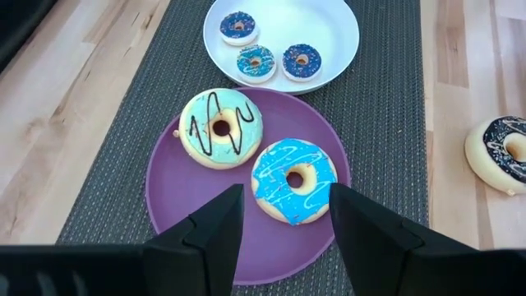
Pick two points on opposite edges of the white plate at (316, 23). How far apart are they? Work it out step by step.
Physical span ~ 18.5 cm
Opposite edges: (206, 47), (357, 47)
Span in pixels = 357 - 206 = 151 px
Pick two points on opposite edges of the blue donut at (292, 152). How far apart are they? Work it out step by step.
Physical span ~ 7.1 cm
Opposite edges: (274, 206), (317, 147)
Span in pixels = sqrt((317 - 274)**2 + (206 - 147)**2) = 73 px
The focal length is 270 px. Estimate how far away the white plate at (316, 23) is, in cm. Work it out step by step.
Depth = focal length * physical span / span in pixels = 270 * 18.5 / 151 = 33.1 cm
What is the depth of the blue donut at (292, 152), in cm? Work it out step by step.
Depth = focal length * physical span / span in pixels = 270 * 7.1 / 73 = 26.3 cm
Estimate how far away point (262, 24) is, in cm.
36.2
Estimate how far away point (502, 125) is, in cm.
27.7
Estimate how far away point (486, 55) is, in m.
0.35
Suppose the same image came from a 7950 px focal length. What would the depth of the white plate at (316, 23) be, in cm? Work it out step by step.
Depth = focal length * physical span / span in pixels = 7950 * 18.5 / 151 = 974.0 cm
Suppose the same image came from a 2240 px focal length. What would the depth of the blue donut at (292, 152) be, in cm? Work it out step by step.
Depth = focal length * physical span / span in pixels = 2240 * 7.1 / 73 = 217.9 cm
